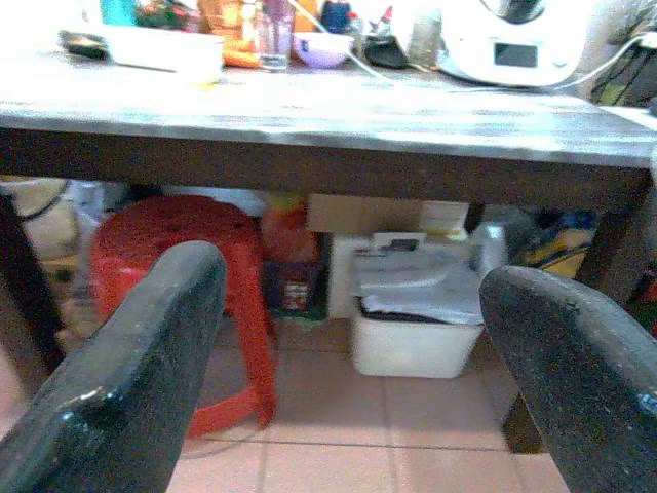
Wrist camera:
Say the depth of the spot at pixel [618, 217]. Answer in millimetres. 621
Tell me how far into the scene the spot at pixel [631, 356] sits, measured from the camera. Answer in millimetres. 62
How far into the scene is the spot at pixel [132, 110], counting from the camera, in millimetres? 520
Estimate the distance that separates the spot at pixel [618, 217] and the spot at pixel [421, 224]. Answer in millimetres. 541
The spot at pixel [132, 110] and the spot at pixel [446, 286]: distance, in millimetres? 750
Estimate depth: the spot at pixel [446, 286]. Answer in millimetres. 991
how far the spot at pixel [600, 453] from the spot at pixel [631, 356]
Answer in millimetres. 17
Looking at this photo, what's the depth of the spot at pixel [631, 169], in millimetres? 535
